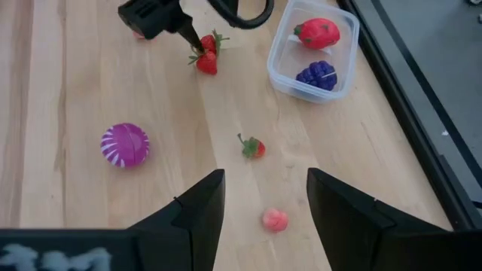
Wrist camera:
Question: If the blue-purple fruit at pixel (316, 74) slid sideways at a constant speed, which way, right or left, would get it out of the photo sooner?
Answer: right

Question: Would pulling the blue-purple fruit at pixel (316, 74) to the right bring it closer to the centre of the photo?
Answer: no

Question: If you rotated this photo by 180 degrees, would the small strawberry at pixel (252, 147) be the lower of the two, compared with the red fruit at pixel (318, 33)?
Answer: no

